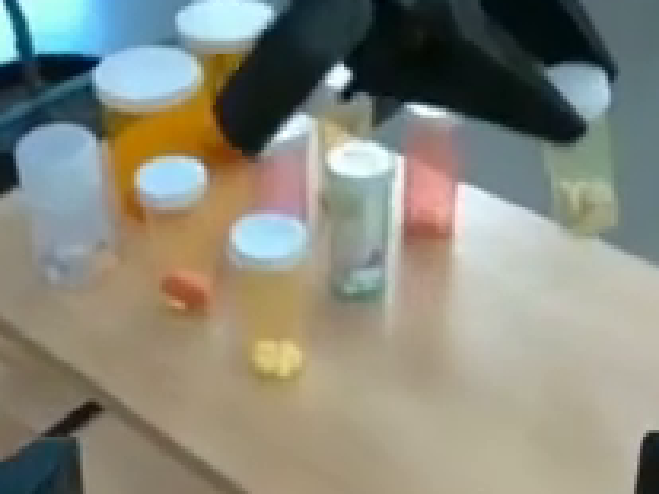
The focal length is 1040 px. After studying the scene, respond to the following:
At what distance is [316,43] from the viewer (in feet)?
0.925

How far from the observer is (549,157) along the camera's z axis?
1.221 feet

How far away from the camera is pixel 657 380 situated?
0.380 m

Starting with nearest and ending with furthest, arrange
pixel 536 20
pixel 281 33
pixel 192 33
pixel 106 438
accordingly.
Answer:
1. pixel 281 33
2. pixel 536 20
3. pixel 192 33
4. pixel 106 438

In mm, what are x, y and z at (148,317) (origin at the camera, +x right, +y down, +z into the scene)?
(-72, 28, 411)

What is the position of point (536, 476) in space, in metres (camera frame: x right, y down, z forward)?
(0.069, 0.077, 0.346)

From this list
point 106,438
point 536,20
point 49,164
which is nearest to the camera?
point 536,20

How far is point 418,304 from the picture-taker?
416 mm

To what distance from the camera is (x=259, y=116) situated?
29.9 centimetres

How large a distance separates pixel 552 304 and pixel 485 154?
1892 millimetres

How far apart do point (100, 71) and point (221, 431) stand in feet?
0.547

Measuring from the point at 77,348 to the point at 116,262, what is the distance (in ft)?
0.164

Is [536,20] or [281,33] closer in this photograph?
[281,33]

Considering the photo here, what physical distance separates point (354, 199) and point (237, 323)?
69 millimetres

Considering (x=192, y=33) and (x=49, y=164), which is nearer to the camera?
(x=49, y=164)

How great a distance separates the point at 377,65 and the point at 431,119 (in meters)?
0.086

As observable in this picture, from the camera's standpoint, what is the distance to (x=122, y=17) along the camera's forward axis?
284.2 centimetres

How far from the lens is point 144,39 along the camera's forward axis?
273.0cm

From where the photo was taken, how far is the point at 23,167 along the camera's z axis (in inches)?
15.65

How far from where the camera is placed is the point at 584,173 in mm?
377

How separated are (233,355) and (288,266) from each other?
62mm

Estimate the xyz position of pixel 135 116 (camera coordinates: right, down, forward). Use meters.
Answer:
(-0.079, -0.053, 0.424)
